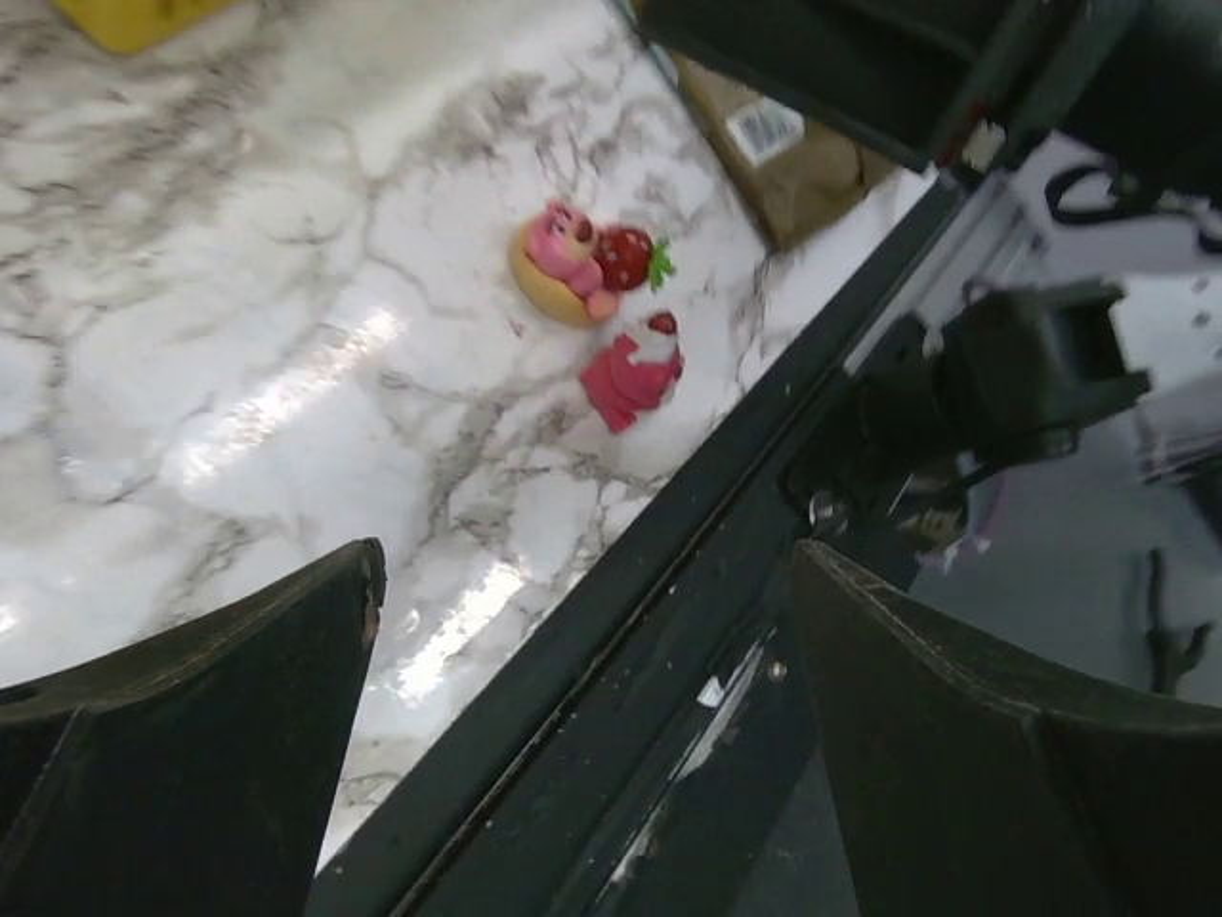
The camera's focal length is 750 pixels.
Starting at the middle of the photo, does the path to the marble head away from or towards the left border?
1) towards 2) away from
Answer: 1)
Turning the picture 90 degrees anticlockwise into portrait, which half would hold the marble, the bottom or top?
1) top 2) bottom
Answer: 2)
